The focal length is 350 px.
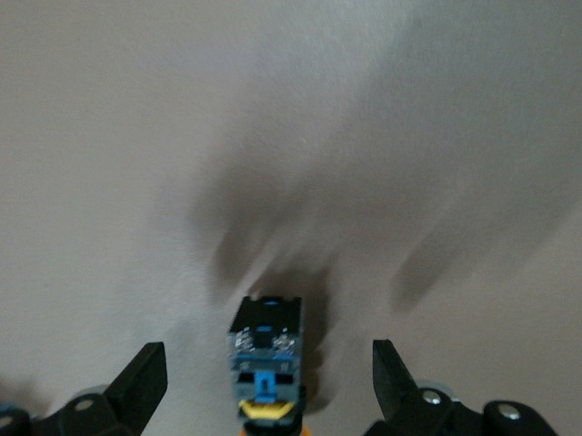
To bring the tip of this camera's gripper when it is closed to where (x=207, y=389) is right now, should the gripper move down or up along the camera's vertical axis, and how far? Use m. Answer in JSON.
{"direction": "down", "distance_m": 0.035}

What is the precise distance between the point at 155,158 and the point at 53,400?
16.1 cm

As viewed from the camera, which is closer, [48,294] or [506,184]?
[506,184]

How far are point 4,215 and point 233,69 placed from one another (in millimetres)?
138

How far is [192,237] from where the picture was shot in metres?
0.171

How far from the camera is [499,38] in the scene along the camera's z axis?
0.137 metres

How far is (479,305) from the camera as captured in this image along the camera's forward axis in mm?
168

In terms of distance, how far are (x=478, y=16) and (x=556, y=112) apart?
5.0cm

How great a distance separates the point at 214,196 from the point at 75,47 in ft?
0.285

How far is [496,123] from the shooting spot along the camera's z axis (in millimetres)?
145

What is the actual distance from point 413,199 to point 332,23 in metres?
0.081

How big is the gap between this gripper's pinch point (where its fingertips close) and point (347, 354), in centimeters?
4.4

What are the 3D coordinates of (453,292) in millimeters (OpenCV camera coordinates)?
(76, 35, 167)

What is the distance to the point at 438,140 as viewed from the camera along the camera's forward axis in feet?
0.489

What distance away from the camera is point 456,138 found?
5.84 inches

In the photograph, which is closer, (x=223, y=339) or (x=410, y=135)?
(x=410, y=135)

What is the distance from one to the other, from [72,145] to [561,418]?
0.913ft

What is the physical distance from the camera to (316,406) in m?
0.192

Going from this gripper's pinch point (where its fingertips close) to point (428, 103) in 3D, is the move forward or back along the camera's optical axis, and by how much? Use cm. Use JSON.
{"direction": "back", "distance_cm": 1.8}

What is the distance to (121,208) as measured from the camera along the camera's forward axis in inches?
6.67

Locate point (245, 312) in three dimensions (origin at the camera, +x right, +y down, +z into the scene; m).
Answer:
(-0.022, 0.042, 0.161)

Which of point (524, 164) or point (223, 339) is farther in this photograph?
point (223, 339)

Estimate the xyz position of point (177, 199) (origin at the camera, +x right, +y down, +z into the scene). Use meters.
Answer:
(-0.054, -0.009, 0.166)

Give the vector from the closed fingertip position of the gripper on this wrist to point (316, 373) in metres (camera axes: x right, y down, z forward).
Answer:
(0.023, 0.022, 0.022)

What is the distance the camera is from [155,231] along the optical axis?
171 mm
